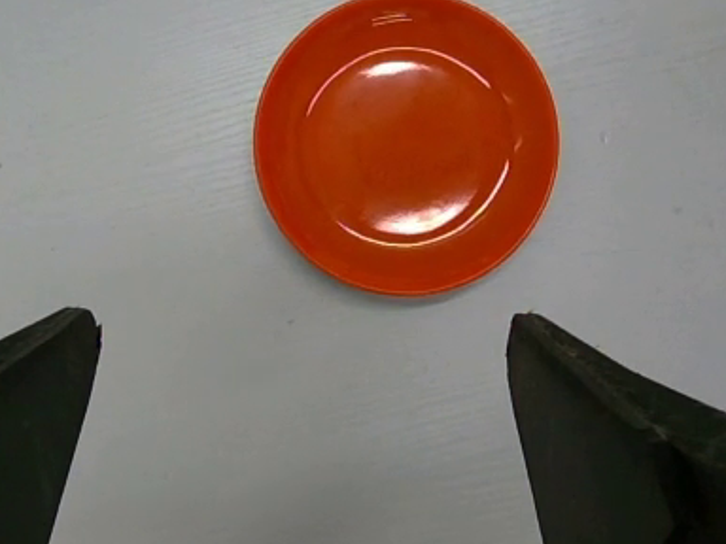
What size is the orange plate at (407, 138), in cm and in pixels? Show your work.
True size: about 15.0 cm
Edge pixels: (299, 35), (513, 249)
Size in pixels = sqrt((513 - 299)^2 + (249 - 35)^2) = 303 px
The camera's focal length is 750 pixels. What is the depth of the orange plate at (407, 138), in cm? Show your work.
Distance from the camera = focal length * true size / size in pixels = 750 * 15.0 / 303 = 37.1 cm
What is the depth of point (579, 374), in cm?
10.7
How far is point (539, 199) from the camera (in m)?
0.370
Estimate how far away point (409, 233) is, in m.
0.379
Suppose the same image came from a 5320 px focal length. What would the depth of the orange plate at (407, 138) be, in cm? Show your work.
Distance from the camera = focal length * true size / size in pixels = 5320 * 15.0 / 303 = 263.4 cm
